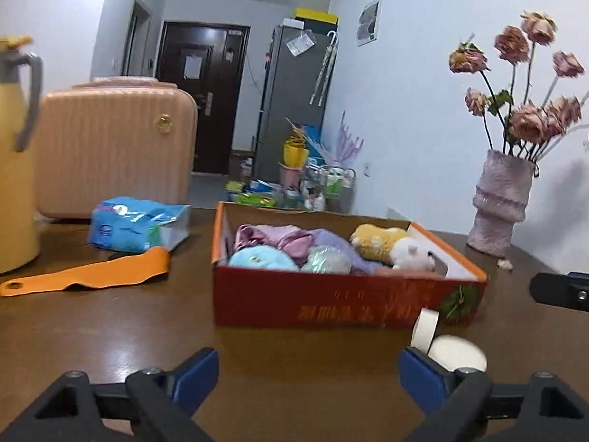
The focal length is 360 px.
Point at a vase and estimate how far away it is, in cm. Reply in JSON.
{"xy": [502, 189], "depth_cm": 70.2}
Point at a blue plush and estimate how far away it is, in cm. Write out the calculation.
Pixel: (263, 256)
Edges: (233, 255), (291, 259)
Apparent span = √((291 − 233)² + (259 − 255)²) = 58 px
Actual span ≈ 7.0 cm
Depth = focal length × actual span ÷ apparent span = 360 × 7.0 ÷ 58 = 43.4 cm
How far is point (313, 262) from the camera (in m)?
0.420
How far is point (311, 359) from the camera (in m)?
0.335
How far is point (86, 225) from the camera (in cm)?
53.9
